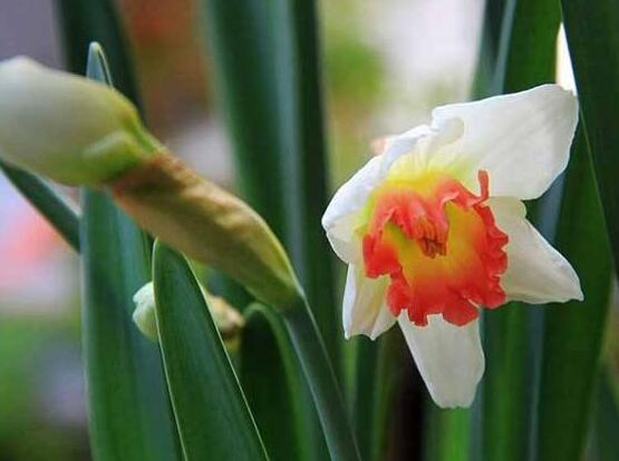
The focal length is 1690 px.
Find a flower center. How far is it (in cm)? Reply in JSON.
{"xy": [435, 247], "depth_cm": 36.4}
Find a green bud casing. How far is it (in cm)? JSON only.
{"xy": [208, 225], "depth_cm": 33.5}
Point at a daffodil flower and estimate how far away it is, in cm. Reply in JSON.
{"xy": [454, 229], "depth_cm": 37.3}
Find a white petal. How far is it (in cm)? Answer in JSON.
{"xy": [514, 138], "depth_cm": 35.7}
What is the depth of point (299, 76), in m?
0.464
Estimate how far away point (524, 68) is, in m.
0.420
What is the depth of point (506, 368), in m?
0.443
